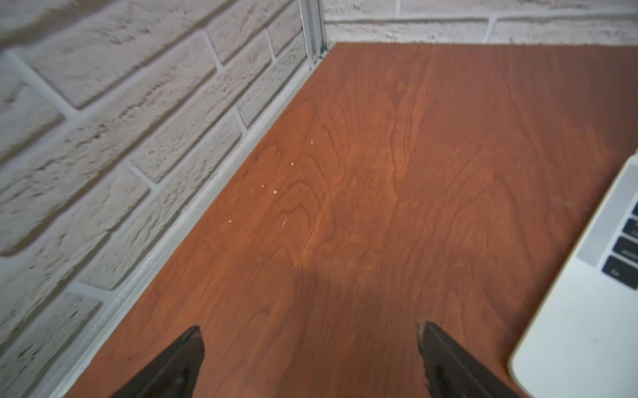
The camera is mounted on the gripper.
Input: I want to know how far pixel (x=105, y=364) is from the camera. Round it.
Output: About 18 cm.
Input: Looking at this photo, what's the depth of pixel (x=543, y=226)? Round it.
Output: About 18 cm.
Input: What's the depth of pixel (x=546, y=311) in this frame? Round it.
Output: About 14 cm.
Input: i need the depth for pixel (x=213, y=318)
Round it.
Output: About 19 cm.
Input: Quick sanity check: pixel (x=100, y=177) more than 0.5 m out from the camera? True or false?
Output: False.
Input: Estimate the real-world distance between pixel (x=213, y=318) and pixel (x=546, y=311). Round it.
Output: About 24 cm.
